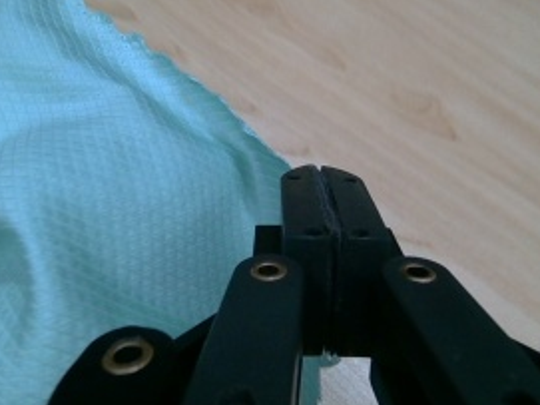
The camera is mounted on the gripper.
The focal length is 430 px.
**Question:** Is it pixel (40, 142) or pixel (359, 146) that's closer to the camera?
1: pixel (359, 146)
2: pixel (40, 142)
**Answer:** 2

**Question:** The cloth located at (40, 228) and pixel (321, 262): which of them is farther from the lens?
1: the cloth located at (40, 228)
2: pixel (321, 262)
**Answer:** 1

**Question:** I'd like to know how much farther pixel (323, 150) is than pixel (295, 208) from where the camera is.
1: 4.3 in
2: 7.0 in
**Answer:** 1

